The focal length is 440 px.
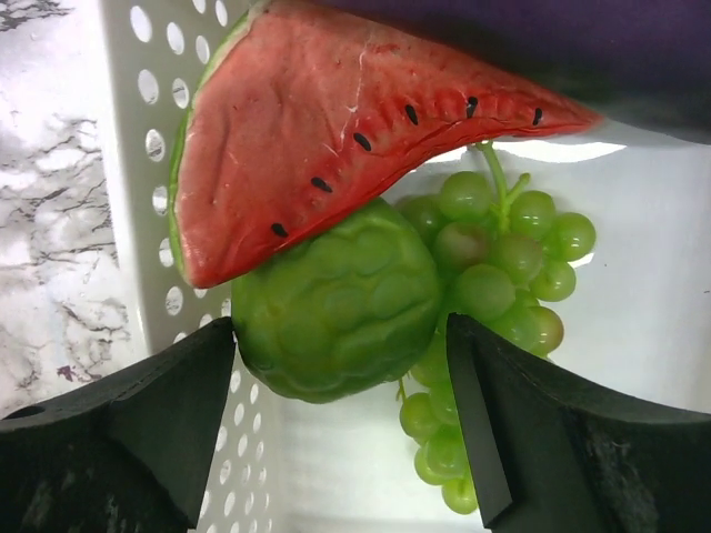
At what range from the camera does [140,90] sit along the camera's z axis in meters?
0.110

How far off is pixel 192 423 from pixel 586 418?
0.091m

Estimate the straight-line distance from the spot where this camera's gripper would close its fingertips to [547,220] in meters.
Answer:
0.081

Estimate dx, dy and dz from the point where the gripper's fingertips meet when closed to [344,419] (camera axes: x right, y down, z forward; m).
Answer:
(-0.001, 0.054, 0.063)

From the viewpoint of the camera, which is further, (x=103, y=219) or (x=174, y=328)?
(x=103, y=219)

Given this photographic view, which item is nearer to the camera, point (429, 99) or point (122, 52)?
point (122, 52)

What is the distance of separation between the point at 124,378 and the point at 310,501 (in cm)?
17.0

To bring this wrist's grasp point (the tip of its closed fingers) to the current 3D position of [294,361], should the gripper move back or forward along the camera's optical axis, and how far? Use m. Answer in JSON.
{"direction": "back", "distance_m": 0.023}

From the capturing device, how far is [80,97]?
0.186 meters

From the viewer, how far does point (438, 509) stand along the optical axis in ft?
0.725

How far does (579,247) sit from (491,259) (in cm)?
3.4

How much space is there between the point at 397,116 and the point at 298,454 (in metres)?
0.173

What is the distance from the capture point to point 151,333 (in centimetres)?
11.8

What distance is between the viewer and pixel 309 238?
0.125 meters

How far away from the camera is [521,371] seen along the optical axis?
91 mm

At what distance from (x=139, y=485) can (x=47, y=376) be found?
19.0 cm

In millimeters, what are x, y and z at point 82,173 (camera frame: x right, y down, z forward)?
(-125, -44, 196)

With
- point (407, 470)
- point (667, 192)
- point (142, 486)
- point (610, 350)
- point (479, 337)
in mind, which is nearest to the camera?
point (142, 486)

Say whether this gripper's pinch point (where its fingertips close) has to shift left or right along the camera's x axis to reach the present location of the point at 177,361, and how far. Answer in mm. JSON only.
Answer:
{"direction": "left", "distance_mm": 37}

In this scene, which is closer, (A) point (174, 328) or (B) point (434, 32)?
(B) point (434, 32)

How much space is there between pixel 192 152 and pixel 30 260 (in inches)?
6.23

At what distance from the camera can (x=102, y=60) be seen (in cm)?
10.0

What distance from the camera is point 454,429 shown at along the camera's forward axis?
0.172 metres

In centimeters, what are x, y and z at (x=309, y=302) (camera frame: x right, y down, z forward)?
(-1.4, 0.9, 12.4)

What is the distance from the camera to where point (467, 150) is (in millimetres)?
172

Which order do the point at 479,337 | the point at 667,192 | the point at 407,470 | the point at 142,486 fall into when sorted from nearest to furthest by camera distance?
the point at 142,486
the point at 479,337
the point at 667,192
the point at 407,470

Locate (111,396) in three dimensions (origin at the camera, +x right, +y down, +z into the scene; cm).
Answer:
(-4.6, 2.4, 8.1)
